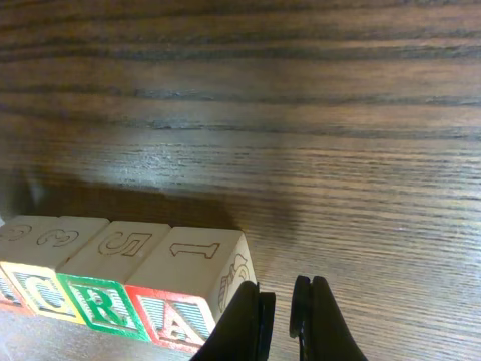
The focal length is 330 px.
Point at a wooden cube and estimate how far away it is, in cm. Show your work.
Location: (47, 249)
Opposite edges: (37, 312), (60, 217)
Span in the image = √((60 - 37)² + (312 - 217)²) = 98 px
Real span ≈ 3.9 cm
Depth = focal length · real span / span in the image = 330 · 3.9 / 98 = 13.1 cm
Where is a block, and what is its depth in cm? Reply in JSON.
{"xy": [187, 279], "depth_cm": 9.9}
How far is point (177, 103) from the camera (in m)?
0.098
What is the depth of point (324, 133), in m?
0.088
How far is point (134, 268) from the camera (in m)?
0.107
